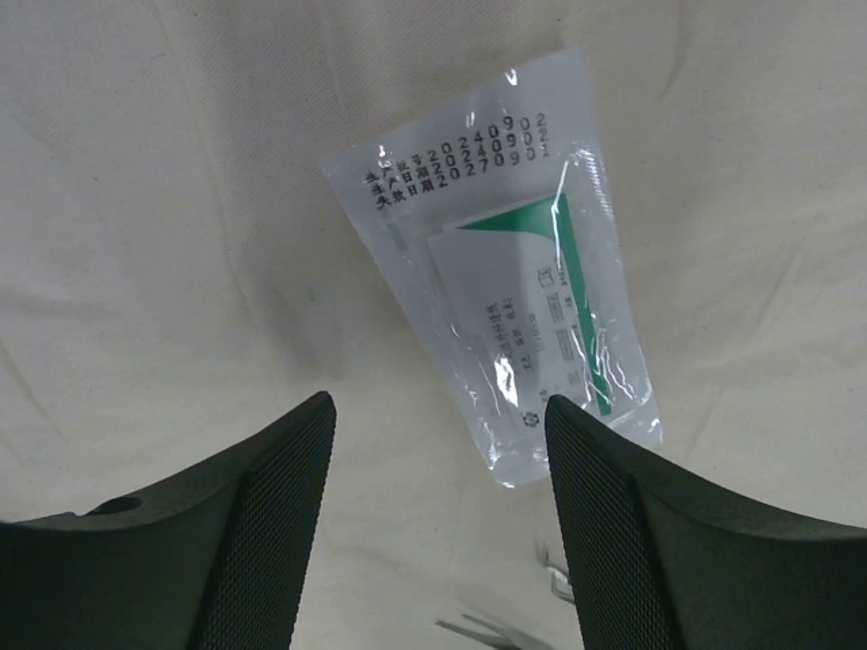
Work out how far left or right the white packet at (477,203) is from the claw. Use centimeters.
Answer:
right by 1.0
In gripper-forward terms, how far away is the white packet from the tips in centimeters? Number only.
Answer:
2.7
